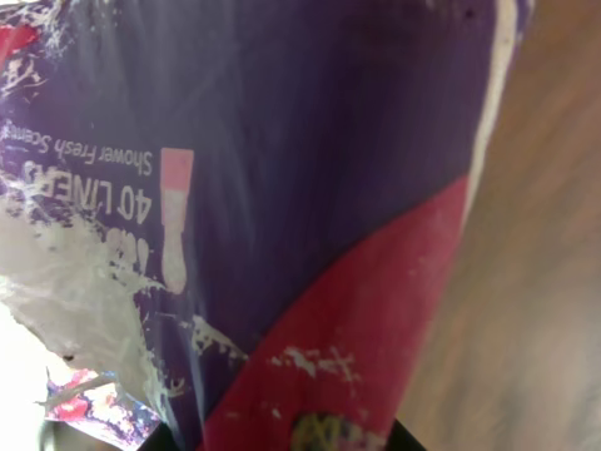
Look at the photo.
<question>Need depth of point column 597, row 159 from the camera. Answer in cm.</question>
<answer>14.5 cm</answer>
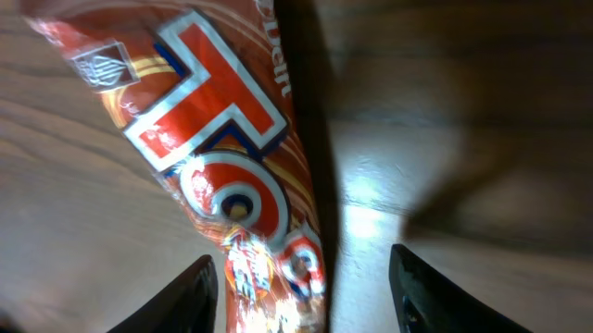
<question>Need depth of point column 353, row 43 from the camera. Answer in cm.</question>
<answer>8.0 cm</answer>
